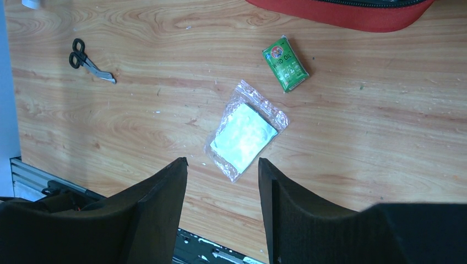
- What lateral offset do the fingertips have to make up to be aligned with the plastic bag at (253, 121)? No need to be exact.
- Right 4 centimetres
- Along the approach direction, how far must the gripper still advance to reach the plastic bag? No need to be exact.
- Approximately 15 centimetres
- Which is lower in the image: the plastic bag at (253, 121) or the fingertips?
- The fingertips
